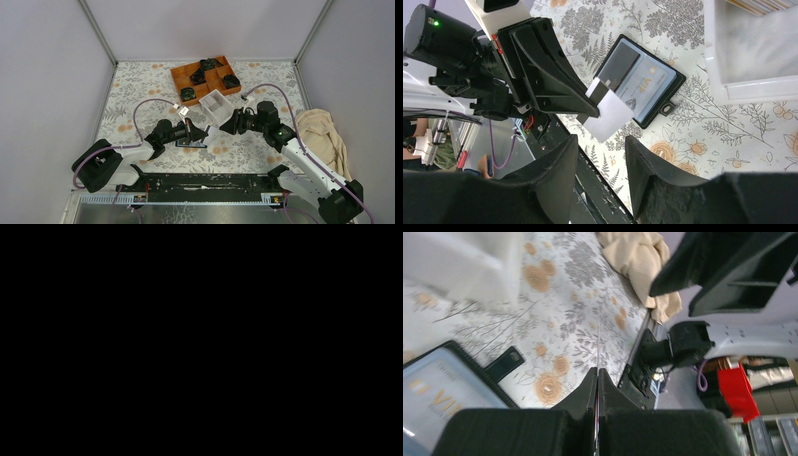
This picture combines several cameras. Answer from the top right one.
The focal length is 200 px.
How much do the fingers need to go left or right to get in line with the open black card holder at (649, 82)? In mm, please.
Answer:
Right 77 millimeters
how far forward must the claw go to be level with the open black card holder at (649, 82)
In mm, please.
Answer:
166 millimeters
